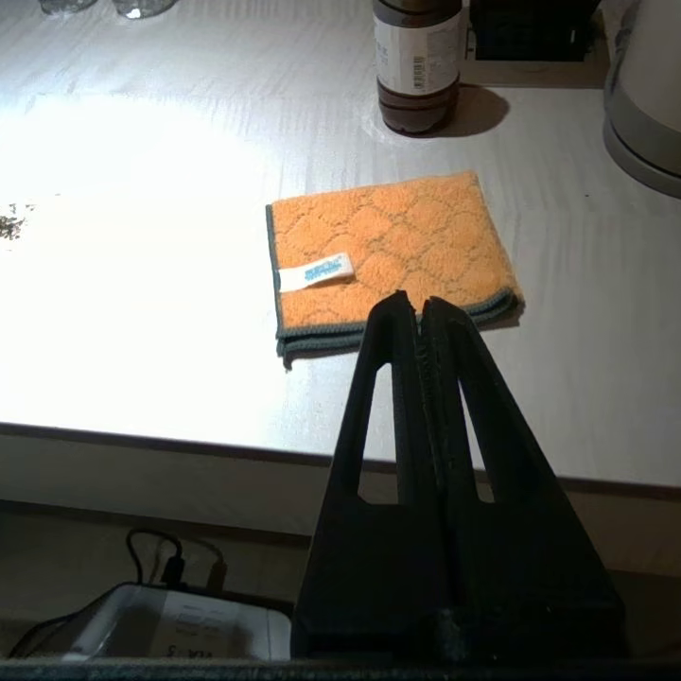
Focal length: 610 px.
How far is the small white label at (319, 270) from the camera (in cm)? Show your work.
Real size ≈ 4.8 cm
Opposite edges: (279, 281), (351, 263)
Apparent size = √((351 - 279)² + (281 - 263)²) = 74 px
Depth = focal length × real size / apparent size = 610 × 4.8 / 74 = 39.6 cm
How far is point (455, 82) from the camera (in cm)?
46.2
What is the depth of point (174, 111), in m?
0.525
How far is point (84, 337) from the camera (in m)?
0.402
